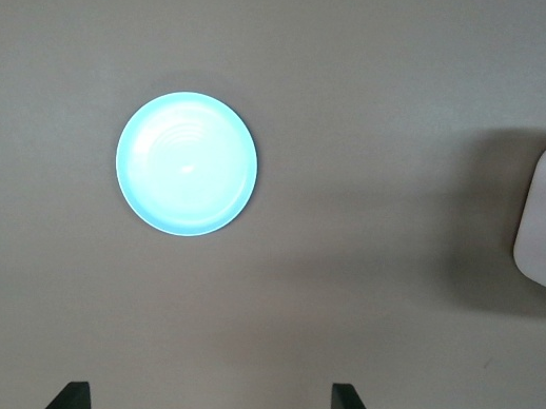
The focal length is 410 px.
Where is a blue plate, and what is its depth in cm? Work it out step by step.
Pixel: (187, 164)
Opposite edges: (186, 92), (186, 235)
Size in the image = 235 - 92 = 143 px
Physical size ≈ 18.6 cm
Depth = focal length * physical size / size in the image = 410 * 18.6 / 143 = 53.3 cm
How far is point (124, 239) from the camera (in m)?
0.580
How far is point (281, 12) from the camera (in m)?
0.509
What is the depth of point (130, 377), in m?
0.627
